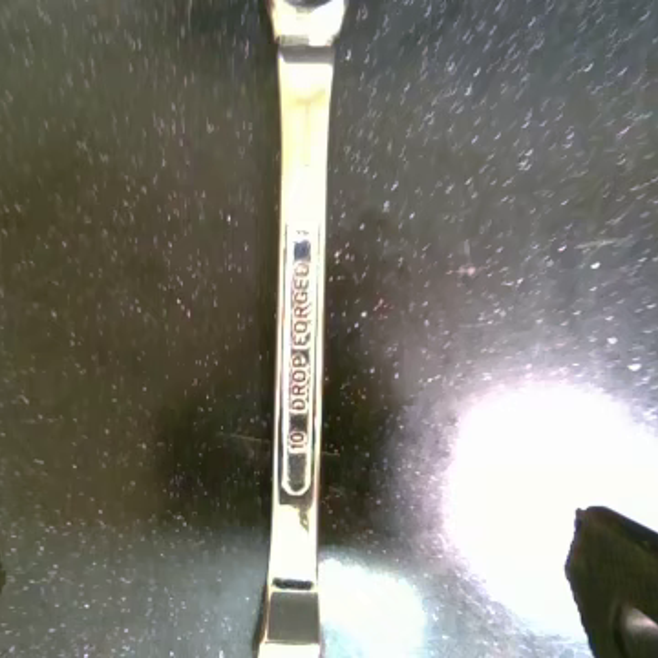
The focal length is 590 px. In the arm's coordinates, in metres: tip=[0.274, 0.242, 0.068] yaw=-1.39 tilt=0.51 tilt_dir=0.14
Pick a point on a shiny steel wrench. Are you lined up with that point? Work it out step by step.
Shiny steel wrench: pixel (295, 576)
Where the gripper would land: (280, 482)
Gap right in the picture: about 0.005 m
Gap up in the picture: about -0.025 m
Picture right, in the arm's axes = (cos(yaw), sin(yaw)) = (cos(-1.39), sin(-1.39)) = (0.180, -0.984)
Picture up, in the arm's axes = (-sin(yaw), cos(yaw)) = (0.984, 0.180)
Move = gap right * picture right + gap up * picture up = 0.005 * (0.180, -0.984) + (-0.025) * (0.984, 0.180) = (-0.024, -0.009) m
New position = tip + move = (0.274, 0.242) + (-0.024, -0.009) = (0.250, 0.233) m
Length of the move = sqrt((-0.024)^2 + (-0.009)^2) = 0.026 m
Lined up (within 0.02 m)? 0.026 >= 0.02, so no
